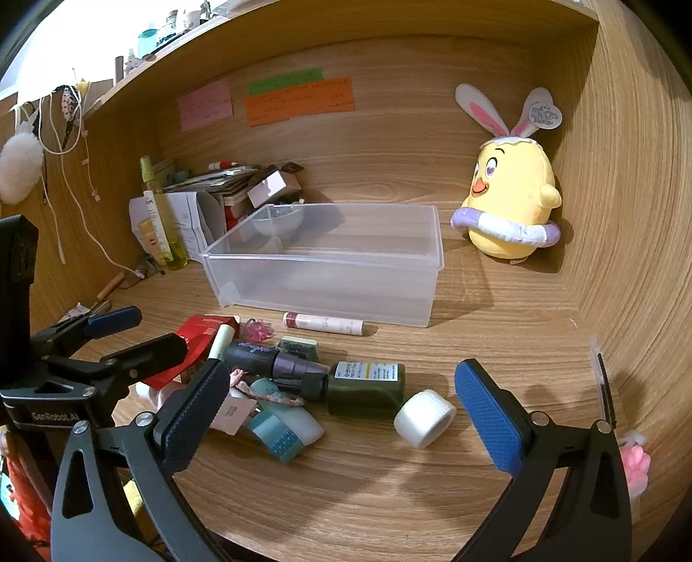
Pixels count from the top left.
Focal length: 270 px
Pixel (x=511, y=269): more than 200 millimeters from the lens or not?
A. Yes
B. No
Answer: A. Yes
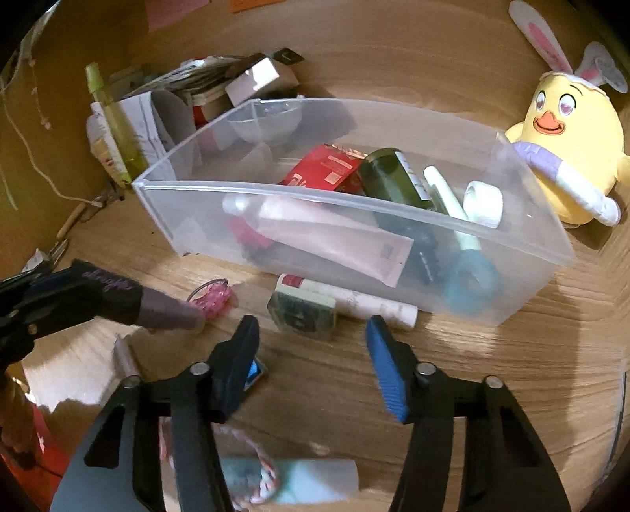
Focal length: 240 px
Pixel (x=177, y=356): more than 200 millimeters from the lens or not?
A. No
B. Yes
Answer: A. No
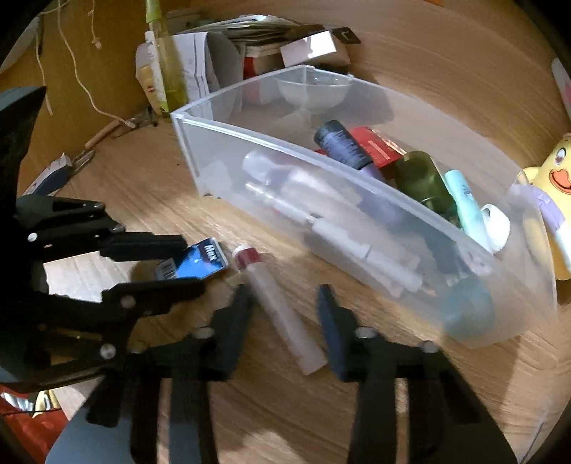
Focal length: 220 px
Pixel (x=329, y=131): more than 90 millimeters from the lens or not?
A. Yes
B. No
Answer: A. Yes
